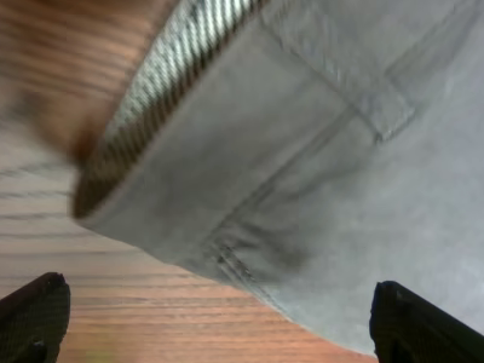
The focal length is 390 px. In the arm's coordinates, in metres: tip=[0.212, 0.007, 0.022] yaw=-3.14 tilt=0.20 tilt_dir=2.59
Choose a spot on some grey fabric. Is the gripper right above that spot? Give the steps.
Grey fabric: at (379, 150)
Where the gripper would land: (200, 203)
Error right in the image ≈ 0.058 m
Error up in the image ≈ 0.015 m
Image right, in the arm's axes = (cos(yaw), sin(yaw)) = (cos(-3.14), sin(-3.14)) = (-1.000, -0.002)
Image up, in the arm's axes = (-sin(yaw), cos(yaw)) = (0.002, -1.000)
Move = error right * image right + error up * image up = 0.058 * (-1.000, -0.002) + 0.015 * (0.002, -1.000) = (-0.058, -0.015) m
Goal = tip + move = (0.212, 0.007) + (-0.058, -0.015) = (0.154, -0.008) m
Distance to move = sqrt((-0.058)^2 + (-0.015)^2) = 0.060 m
Lined up (within 0.02 m)? 0.060 >= 0.02, so no
